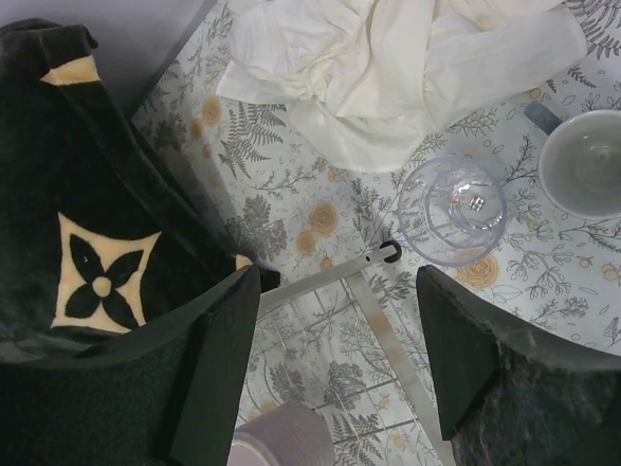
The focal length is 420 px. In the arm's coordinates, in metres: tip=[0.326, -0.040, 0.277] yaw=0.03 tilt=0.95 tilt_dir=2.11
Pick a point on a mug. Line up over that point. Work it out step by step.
Mug: pixel (603, 158)
Spot straight below the gripper: (508, 216)
Error right in the image ≈ 0.070 m
Error up in the image ≈ 0.048 m
Image right, in the arm's axes = (cos(yaw), sin(yaw)) = (cos(0.03), sin(0.03)) = (1.000, 0.030)
Image up, in the arm's axes = (-sin(yaw), cos(yaw)) = (-0.030, 1.000)
Move = error right · image right + error up · image up = 0.070 · (1.000, 0.030) + 0.048 · (-0.030, 1.000) = (0.069, 0.050) m
Target = tip + move = (0.326, -0.040) + (0.069, 0.050) = (0.395, 0.010) m
Distance to move = √(0.069² + 0.050²) = 0.085 m
Already lined up (within 0.02 m)? 0.085 ≥ 0.02, so no
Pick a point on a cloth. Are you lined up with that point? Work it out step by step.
Cloth: pixel (380, 50)
Spot straight below the gripper: (508, 216)
Error right in the image ≈ -0.096 m
Error up in the image ≈ 0.144 m
Image right, in the arm's axes = (cos(yaw), sin(yaw)) = (cos(0.03), sin(0.03)) = (1.000, 0.030)
Image up, in the arm's axes = (-sin(yaw), cos(yaw)) = (-0.030, 1.000)
Move = error right · image right + error up · image up = -0.096 · (1.000, 0.030) + 0.144 · (-0.030, 1.000) = (-0.100, 0.141) m
Target = tip + move = (0.326, -0.040) + (-0.100, 0.141) = (0.226, 0.101) m
Distance to move = √((-0.100)² + 0.141²) = 0.173 m
Lined up (within 0.02 m)? 0.173 ≥ 0.02, so no
